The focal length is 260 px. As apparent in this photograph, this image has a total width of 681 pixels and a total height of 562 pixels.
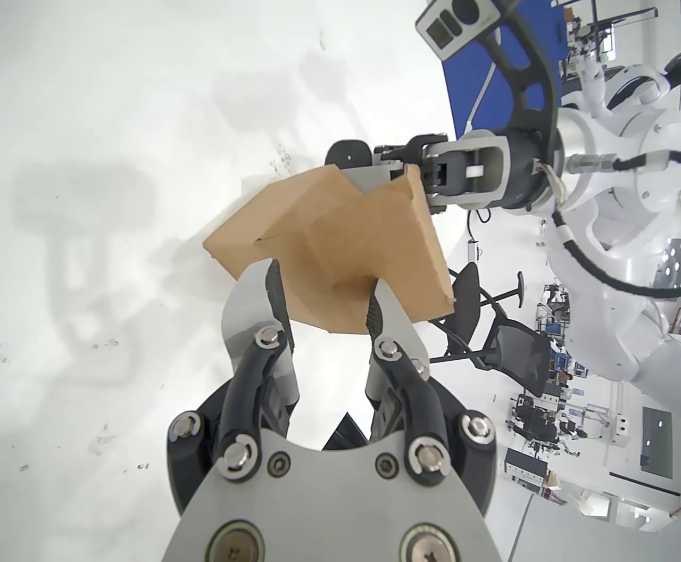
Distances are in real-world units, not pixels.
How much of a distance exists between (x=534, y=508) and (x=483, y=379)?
13.200ft

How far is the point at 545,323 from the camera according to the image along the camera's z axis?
631.1 centimetres

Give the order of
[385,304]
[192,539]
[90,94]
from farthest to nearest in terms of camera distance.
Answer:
[90,94] > [385,304] > [192,539]

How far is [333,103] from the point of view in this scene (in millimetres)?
262

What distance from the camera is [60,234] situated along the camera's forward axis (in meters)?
0.13

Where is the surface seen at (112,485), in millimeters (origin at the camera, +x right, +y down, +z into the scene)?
(-145, 131, 154)

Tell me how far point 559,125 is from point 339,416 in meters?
0.34

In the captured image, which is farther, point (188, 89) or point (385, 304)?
point (188, 89)

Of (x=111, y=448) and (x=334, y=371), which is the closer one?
(x=111, y=448)

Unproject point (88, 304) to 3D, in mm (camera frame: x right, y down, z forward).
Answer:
(-142, 10, 141)

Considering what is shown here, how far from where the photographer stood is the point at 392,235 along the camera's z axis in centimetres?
10.7

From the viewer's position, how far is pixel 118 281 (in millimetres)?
151

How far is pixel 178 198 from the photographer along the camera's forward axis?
170mm

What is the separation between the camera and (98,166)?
13.9 centimetres

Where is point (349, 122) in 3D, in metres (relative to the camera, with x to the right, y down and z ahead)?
(0.021, -0.186, 0.281)

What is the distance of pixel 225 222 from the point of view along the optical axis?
192mm

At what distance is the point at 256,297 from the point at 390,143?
32.9cm

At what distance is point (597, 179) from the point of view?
0.17 m

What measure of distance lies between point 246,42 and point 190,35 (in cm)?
4.5

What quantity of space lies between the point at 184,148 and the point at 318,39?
188mm

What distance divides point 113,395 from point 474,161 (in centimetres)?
27.4

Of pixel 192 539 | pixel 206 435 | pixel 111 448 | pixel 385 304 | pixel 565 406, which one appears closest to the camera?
pixel 192 539

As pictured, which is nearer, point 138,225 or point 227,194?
point 138,225
